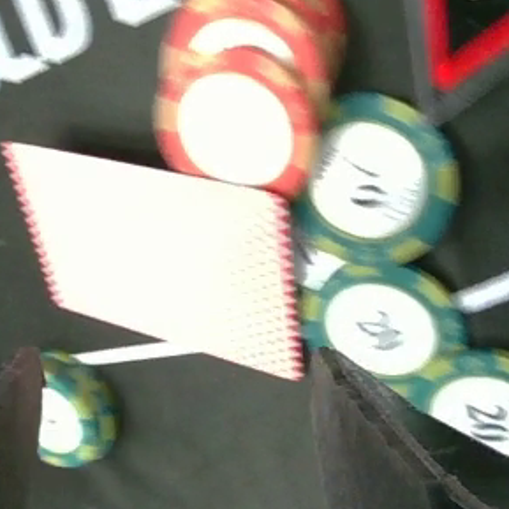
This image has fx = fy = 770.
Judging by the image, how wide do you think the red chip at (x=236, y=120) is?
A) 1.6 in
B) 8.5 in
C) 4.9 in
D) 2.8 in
A) 1.6 in
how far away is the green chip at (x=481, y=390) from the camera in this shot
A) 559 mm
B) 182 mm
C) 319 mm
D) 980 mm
B) 182 mm
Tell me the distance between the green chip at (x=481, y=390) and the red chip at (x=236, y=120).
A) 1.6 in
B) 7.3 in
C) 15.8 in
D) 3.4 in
D) 3.4 in
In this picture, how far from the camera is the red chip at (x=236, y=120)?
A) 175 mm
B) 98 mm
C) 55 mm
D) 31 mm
A) 175 mm
